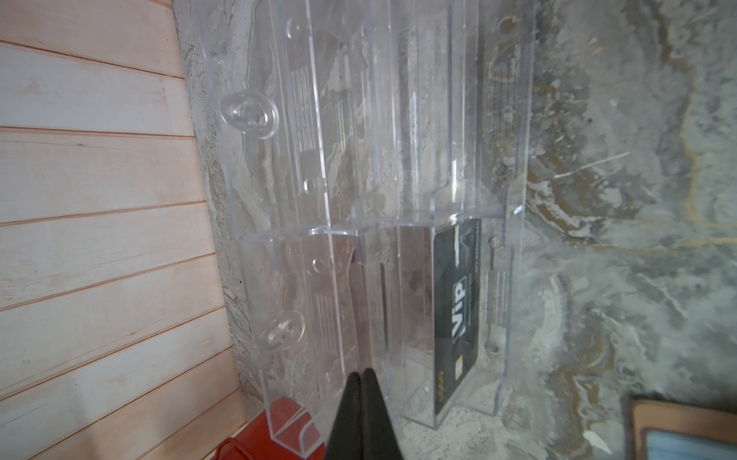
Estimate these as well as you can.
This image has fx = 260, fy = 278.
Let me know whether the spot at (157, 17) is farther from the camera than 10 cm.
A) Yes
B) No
A
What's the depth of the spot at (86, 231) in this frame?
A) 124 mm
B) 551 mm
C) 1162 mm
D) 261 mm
D
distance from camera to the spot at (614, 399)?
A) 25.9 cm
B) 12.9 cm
B
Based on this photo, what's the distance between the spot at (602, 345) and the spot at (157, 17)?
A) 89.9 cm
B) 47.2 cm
B
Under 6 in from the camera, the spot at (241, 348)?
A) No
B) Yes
A
